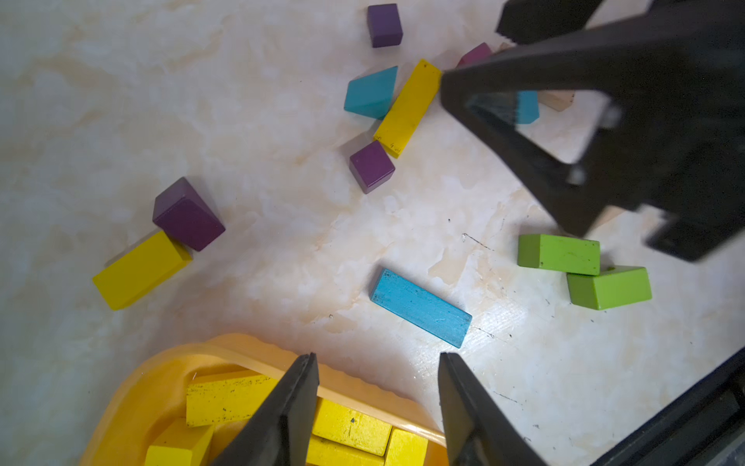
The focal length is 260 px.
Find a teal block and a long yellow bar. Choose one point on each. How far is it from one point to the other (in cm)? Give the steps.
Teal block: pixel (368, 99), depth: about 23.6 cm
Long yellow bar: pixel (159, 258), depth: about 20.6 cm
Gap in the image plane: about 21.0 cm
Depth gap = 23.6 - 20.6 = 3.0 cm
Total distance = sqrt(gap in the image plane^2 + depth gap^2) = sqrt(21.0^2 + 3.0^2) = 21.2 cm
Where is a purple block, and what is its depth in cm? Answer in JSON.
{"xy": [184, 217], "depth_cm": 20.5}
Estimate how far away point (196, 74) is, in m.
0.238
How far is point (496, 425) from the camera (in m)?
0.063
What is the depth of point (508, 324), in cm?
25.3
